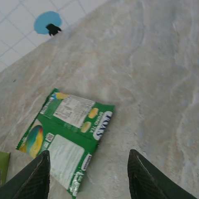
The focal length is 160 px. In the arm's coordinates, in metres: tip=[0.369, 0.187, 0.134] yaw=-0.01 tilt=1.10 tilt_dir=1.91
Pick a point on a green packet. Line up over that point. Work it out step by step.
Green packet: pixel (68, 136)
Spot straight below the gripper: (149, 177)
Error right in the image ~ -0.099 m
Error up in the image ~ 0.057 m
Image right, in the arm's axes = (cos(yaw), sin(yaw)) = (cos(-0.01), sin(-0.01)) = (1.000, -0.010)
Image up, in the arm's axes = (-sin(yaw), cos(yaw)) = (0.010, 1.000)
Move = error right * image right + error up * image up = -0.099 * (1.000, -0.010) + 0.057 * (0.010, 1.000) = (-0.098, 0.058) m
Goal = tip + move = (0.369, 0.187) + (-0.098, 0.058) = (0.271, 0.245) m
Length of the move = sqrt((-0.098)**2 + 0.058**2) = 0.114 m
Lined up to begin with (within 0.02 m)? 0.114 >= 0.02, so no
